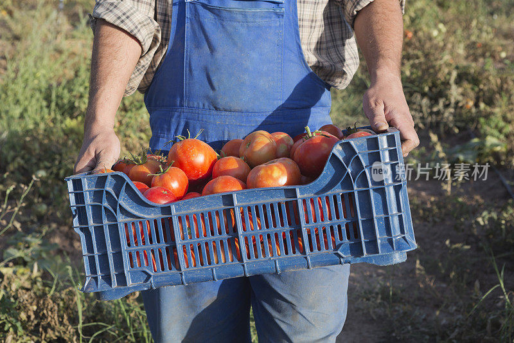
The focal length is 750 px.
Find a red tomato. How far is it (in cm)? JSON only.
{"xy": [274, 174], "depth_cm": 117.9}
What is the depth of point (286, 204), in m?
1.154
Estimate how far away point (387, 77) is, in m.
1.333
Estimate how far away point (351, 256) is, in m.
1.141
